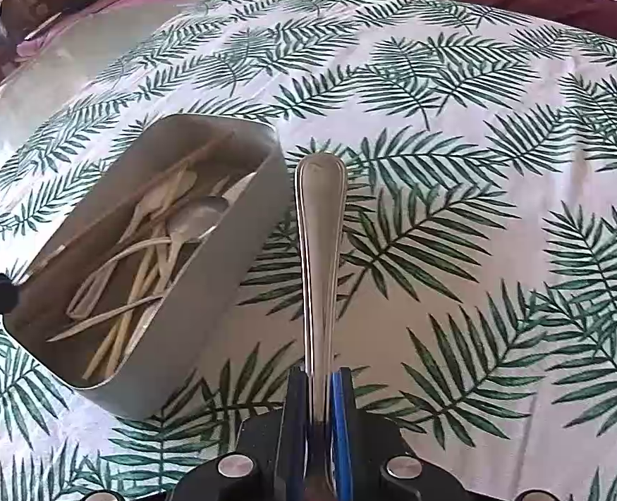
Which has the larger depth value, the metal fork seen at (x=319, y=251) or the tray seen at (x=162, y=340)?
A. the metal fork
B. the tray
B
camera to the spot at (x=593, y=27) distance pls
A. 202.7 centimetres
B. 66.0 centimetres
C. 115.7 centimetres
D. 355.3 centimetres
B
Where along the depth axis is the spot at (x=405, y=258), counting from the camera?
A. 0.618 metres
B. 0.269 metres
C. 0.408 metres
B
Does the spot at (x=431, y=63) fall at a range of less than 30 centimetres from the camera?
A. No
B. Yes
A
